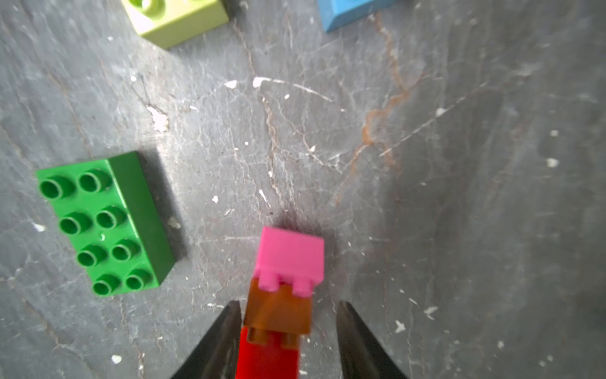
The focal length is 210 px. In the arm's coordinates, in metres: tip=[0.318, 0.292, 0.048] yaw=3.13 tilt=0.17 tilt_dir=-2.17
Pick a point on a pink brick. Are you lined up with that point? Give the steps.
Pink brick: at (291, 253)
Going straight down, the gripper lands at: (292, 308)
Offset right in the image ≈ 0.001 m
Offset up in the image ≈ 0.020 m
Image right, in the arm's axes = (cos(yaw), sin(yaw)) = (cos(3.13), sin(3.13)) = (-1.000, 0.012)
Image up, in the arm's axes = (-sin(yaw), cos(yaw)) = (-0.012, -1.000)
Move = offset right × image right + offset up × image up = 0.001 × (-1.000, 0.012) + 0.020 × (-0.012, -1.000) = (-0.001, -0.020) m
Target = tip + move = (0.318, 0.292) + (-0.001, -0.020) = (0.317, 0.272) m
Distance to move = √((-0.001)² + (-0.020)²) = 0.02002 m
Lined up (within 0.02 m)? 0.02002 ≥ 0.02, so no
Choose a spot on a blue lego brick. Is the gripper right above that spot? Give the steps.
Blue lego brick: at (350, 13)
Going straight down, the gripper lands at: (292, 308)
Offset right in the image ≈ 0.024 m
Offset up in the image ≈ 0.113 m
Image right, in the arm's axes = (cos(yaw), sin(yaw)) = (cos(3.13), sin(3.13)) = (-1.000, 0.012)
Image up, in the arm's axes = (-sin(yaw), cos(yaw)) = (-0.012, -1.000)
Move = offset right × image right + offset up × image up = 0.024 × (-1.000, 0.012) + 0.113 × (-0.012, -1.000) = (-0.025, -0.113) m
Target = tip + move = (0.318, 0.292) + (-0.025, -0.113) = (0.293, 0.179) m
Distance to move = √((-0.025)² + (-0.113)²) = 0.116 m
Lined up (within 0.02 m)? 0.116 ≥ 0.02, so no
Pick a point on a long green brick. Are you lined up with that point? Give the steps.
Long green brick: at (98, 195)
Going straight down, the gripper lands at: (292, 308)
Offset right in the image ≈ -0.086 m
Offset up in the image ≈ 0.046 m
Image right, in the arm's axes = (cos(yaw), sin(yaw)) = (cos(3.13), sin(3.13)) = (-1.000, 0.012)
Image up, in the arm's axes = (-sin(yaw), cos(yaw)) = (-0.012, -1.000)
Move = offset right × image right + offset up × image up = -0.086 × (-1.000, 0.012) + 0.046 × (-0.012, -1.000) = (0.085, -0.047) m
Target = tip + move = (0.318, 0.292) + (0.085, -0.047) = (0.403, 0.245) m
Distance to move = √(0.085² + (-0.047)²) = 0.097 m
Lined up (within 0.02 m)? 0.097 ≥ 0.02, so no
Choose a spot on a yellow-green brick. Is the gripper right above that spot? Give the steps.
Yellow-green brick: at (167, 21)
Going straight down, the gripper lands at: (292, 308)
Offset right in the image ≈ -0.044 m
Offset up in the image ≈ 0.107 m
Image right, in the arm's axes = (cos(yaw), sin(yaw)) = (cos(3.13), sin(3.13)) = (-1.000, 0.012)
Image up, in the arm's axes = (-sin(yaw), cos(yaw)) = (-0.012, -1.000)
Move = offset right × image right + offset up × image up = -0.044 × (-1.000, 0.012) + 0.107 × (-0.012, -1.000) = (0.043, -0.108) m
Target = tip + move = (0.318, 0.292) + (0.043, -0.108) = (0.361, 0.184) m
Distance to move = √(0.043² + (-0.108)²) = 0.116 m
Lined up (within 0.02 m)? 0.116 ≥ 0.02, so no
